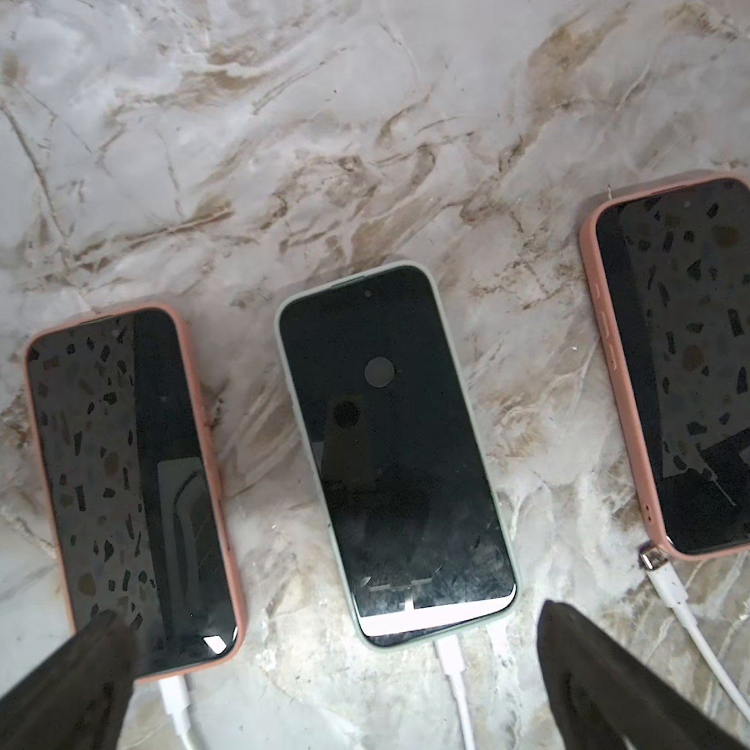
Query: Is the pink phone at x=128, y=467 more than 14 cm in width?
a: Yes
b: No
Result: b
